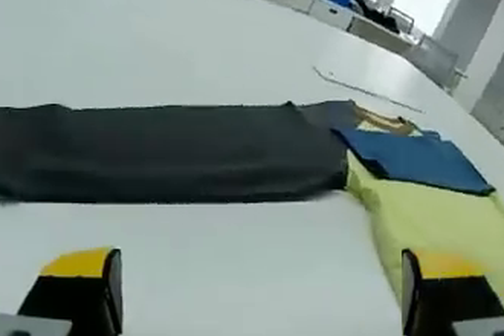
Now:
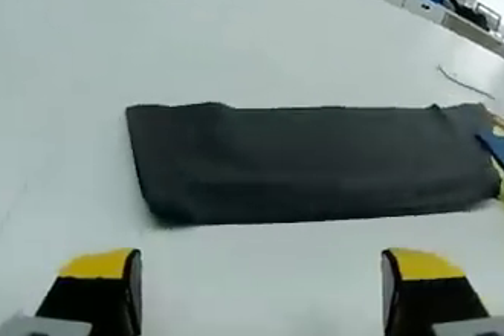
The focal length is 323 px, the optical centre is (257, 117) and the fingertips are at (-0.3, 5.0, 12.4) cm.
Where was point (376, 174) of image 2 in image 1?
[208, 166]
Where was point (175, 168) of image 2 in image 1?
[15, 159]
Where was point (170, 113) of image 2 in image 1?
[17, 114]
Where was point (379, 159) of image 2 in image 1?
[213, 152]
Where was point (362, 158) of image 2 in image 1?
[196, 151]
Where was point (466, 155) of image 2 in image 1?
[316, 148]
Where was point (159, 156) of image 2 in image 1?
[4, 153]
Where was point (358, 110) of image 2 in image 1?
[199, 108]
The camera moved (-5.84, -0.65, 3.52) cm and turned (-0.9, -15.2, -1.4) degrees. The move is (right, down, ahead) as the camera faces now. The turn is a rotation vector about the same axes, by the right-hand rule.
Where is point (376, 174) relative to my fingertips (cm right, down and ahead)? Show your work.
Match in image 1: (208, 166)
Lens distortion: too large to triangulate
Depth by eye ≈ 19.9 cm
Right of the camera ≈ 7.8 cm
Down from the camera ≈ 3.7 cm
Offset = (right, down, depth) − fingertips = (7.8, 3.7, 19.9) − (-0.3, 5.0, 12.4) = (8.1, -1.3, 7.5) cm
Would the fingertips close on that exact spot? no
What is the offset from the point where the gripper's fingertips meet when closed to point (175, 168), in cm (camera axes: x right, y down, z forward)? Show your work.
Match in image 1: (15, 159)
Lens distortion: too large to triangulate
Depth by eye ≈ 15.9 cm
Right of the camera ≈ -4.2 cm
Down from the camera ≈ 2.6 cm
Offset = (right, down, depth) − fingertips = (-4.2, 2.6, 15.9) − (-0.3, 5.0, 12.4) = (-3.9, -2.4, 3.5) cm
Would the fingertips close on that exact spot? no
